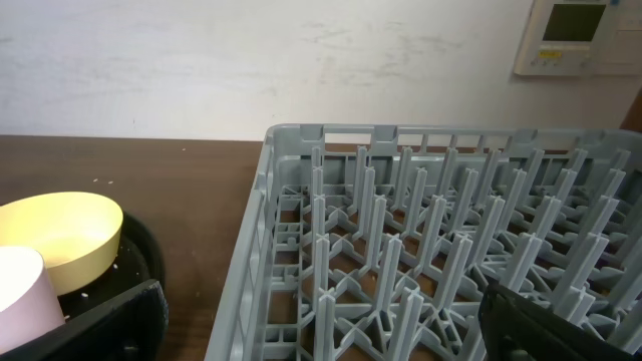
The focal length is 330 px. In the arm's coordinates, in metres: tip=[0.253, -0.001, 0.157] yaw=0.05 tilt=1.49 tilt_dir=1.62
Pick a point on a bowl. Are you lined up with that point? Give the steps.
Bowl: at (60, 236)
Where the gripper would land, going straight down: below the image
Gap right in the image ≈ -0.275 m
Gap up in the image ≈ 0.204 m
Image right, in the arm's axes = (cos(yaw), sin(yaw)) = (cos(0.05), sin(0.05)) = (0.999, 0.050)
Image up, in the arm's axes = (-sin(yaw), cos(yaw)) = (-0.050, 0.999)
Move = gap right × image right + gap up × image up = -0.275 × (0.999, 0.050) + 0.204 × (-0.050, 0.999) = (-0.285, 0.190) m
Target = tip + move = (0.253, -0.001) + (-0.285, 0.190) = (-0.032, 0.189) m
Length of the move = √((-0.285)² + 0.190²) = 0.343 m
Lined up (within 0.02 m)? 0.343 ≥ 0.02, so no
